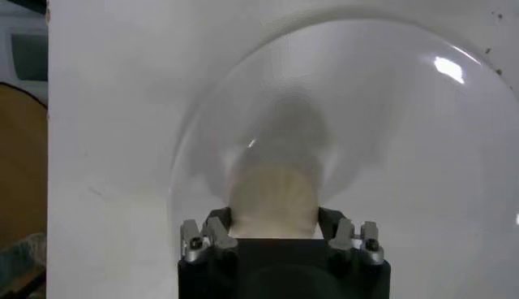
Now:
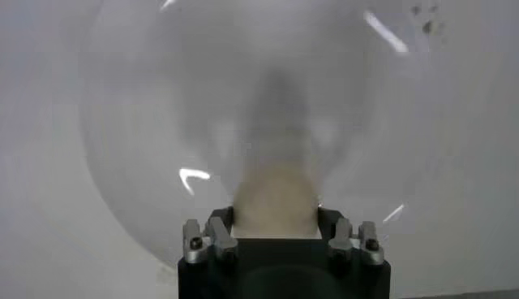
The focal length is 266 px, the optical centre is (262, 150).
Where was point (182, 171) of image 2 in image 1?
hidden
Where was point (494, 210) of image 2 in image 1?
out of view
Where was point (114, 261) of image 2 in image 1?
out of view
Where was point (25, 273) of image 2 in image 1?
out of view
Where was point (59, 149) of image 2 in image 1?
[139, 226]
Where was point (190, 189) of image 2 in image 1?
hidden
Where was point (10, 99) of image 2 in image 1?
[102, 175]
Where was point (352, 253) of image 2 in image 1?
on the gripper
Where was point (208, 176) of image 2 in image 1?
hidden
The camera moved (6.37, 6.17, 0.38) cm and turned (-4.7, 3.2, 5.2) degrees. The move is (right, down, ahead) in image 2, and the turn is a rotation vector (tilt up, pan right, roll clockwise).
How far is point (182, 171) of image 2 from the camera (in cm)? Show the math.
Match in image 1: hidden, so can't triangulate
Depth ≈ 24.7 cm
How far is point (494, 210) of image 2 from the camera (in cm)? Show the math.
Match in image 1: out of view, so can't triangulate
Depth ≈ 28.2 cm
